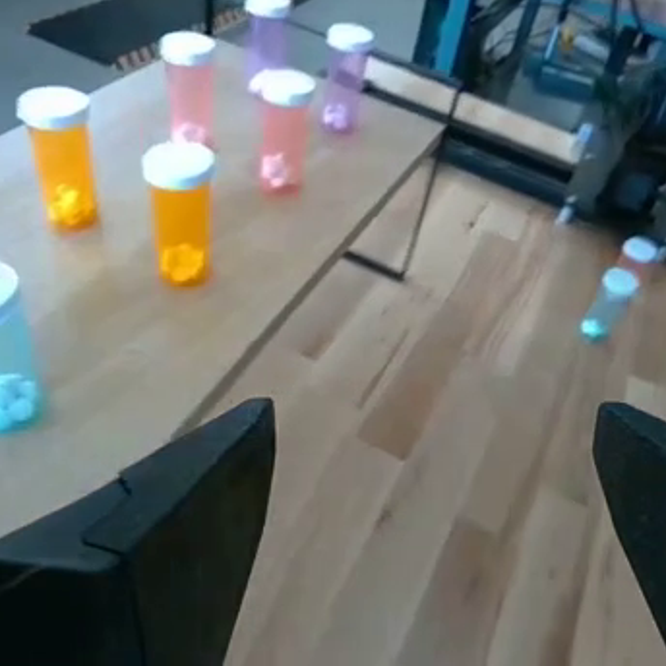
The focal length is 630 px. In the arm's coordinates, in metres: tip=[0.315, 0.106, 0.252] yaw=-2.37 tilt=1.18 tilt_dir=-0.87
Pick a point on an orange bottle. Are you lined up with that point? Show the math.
Orange bottle: pixel (179, 163)
Where the gripper would land if lowered straight down: below the image
Gap right in the image ~ -0.088 m
Gap up in the image ~ 0.158 m
Image right, in the arm's axes = (cos(yaw), sin(yaw)) = (cos(-2.37), sin(-2.37)) = (-0.717, -0.697)
Image up, in the arm's axes = (-sin(yaw), cos(yaw)) = (0.697, -0.717)
Move = gap right * image right + gap up * image up = -0.088 * (-0.717, -0.697) + 0.158 * (0.697, -0.717) = (0.173, -0.052) m
Target = tip + move = (0.315, 0.106) + (0.173, -0.052) = (0.488, 0.054) m
Length of the move = sqrt(0.173**2 + (-0.052)**2) = 0.181 m
Lined up (within 0.02 m)? 0.181 >= 0.02, so no
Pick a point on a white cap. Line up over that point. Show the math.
White cap: pixel (53, 107)
Where the gripper would land if lowered straight down: below the image
Gap right in the image ~ -0.148 m
Gap up in the image ~ 0.187 m
Image right, in the arm's axes = (cos(yaw), sin(yaw)) = (cos(-2.37), sin(-2.37)) = (-0.717, -0.697)
Image up, in the arm's axes = (-sin(yaw), cos(yaw)) = (0.697, -0.717)
Move = gap right * image right + gap up * image up = -0.148 * (-0.717, -0.697) + 0.187 * (0.697, -0.717) = (0.236, -0.031) m
Target = tip + move = (0.315, 0.106) + (0.236, -0.031) = (0.551, 0.075) m
Length of the move = sqrt(0.236**2 + (-0.031)**2) = 0.238 m
Lined up before moving (within 0.02 m)? 0.238 >= 0.02, so no
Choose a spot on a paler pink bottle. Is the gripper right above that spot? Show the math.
Paler pink bottle: pixel (285, 86)
Where the gripper would land if lowered straight down: below the image
Gap right in the image ~ -0.057 m
Gap up in the image ~ 0.247 m
Image right, in the arm's axes = (cos(yaw), sin(yaw)) = (cos(-2.37), sin(-2.37)) = (-0.717, -0.697)
Image up, in the arm's axes = (-sin(yaw), cos(yaw)) = (0.697, -0.717)
Move = gap right * image right + gap up * image up = -0.057 * (-0.717, -0.697) + 0.247 * (0.697, -0.717) = (0.213, -0.137) m
Target = tip + move = (0.315, 0.106) + (0.213, -0.137) = (0.528, -0.031) m
Length of the move = sqrt(0.213**2 + (-0.137)**2) = 0.253 m
Lined up (within 0.02 m)? 0.253 >= 0.02, so no
